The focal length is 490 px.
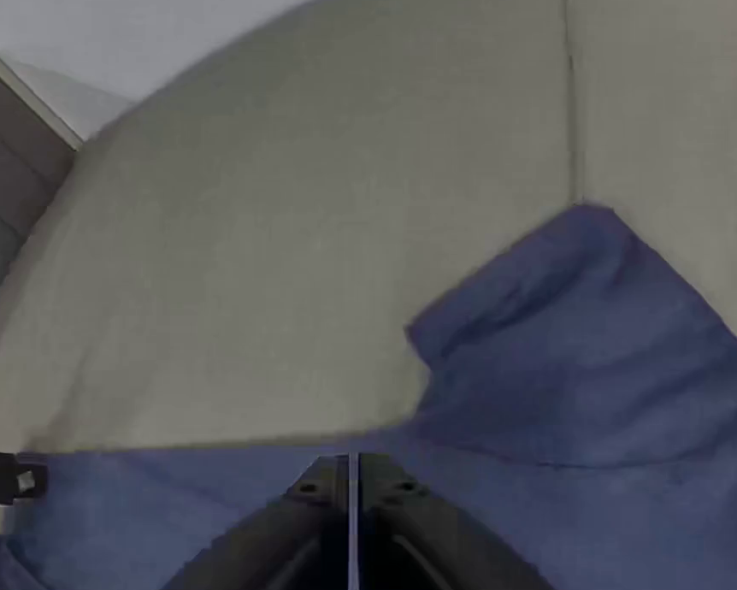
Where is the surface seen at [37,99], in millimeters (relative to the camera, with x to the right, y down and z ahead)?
(-860, -496, 996)

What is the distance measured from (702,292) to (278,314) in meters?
0.291

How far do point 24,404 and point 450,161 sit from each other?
1.895ft

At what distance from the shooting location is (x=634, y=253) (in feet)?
0.817

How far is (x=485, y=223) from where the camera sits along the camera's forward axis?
1.054 feet

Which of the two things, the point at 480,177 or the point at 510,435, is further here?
the point at 480,177

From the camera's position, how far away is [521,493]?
21.7 cm

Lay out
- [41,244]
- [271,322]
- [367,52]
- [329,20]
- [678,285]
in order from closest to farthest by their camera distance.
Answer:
1. [678,285]
2. [271,322]
3. [367,52]
4. [329,20]
5. [41,244]

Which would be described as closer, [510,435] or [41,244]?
[510,435]

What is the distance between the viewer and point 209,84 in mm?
806

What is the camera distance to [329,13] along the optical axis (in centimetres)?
71.6

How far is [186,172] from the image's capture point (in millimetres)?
612

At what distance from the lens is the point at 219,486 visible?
30.5cm

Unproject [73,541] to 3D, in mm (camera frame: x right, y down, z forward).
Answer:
(-250, 217, 334)

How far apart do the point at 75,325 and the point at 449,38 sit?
56.6 cm

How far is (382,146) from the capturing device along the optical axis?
0.424m

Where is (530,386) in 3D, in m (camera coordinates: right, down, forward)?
(0.085, 0.049, 0.243)

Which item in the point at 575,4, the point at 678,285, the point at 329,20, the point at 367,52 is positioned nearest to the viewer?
the point at 678,285

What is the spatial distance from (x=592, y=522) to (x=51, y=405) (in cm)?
53.8

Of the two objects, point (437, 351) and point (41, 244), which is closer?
point (437, 351)

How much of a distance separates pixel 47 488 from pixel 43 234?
656mm

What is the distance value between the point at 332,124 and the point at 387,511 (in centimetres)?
46.4

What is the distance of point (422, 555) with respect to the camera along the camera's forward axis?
0.239 feet
